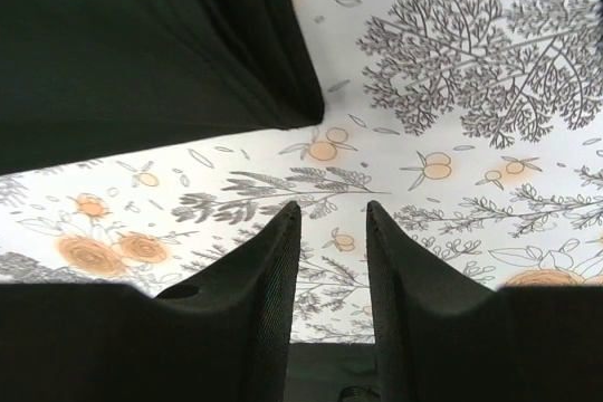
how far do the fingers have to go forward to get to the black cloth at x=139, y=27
44 mm
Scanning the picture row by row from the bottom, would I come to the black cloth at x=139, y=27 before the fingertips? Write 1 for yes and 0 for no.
0
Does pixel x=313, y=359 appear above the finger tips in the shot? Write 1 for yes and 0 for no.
0
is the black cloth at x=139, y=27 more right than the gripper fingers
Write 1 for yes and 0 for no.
0
